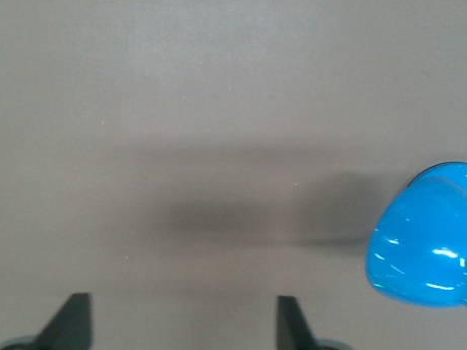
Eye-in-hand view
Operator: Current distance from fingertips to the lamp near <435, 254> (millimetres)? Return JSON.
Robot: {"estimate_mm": 220}
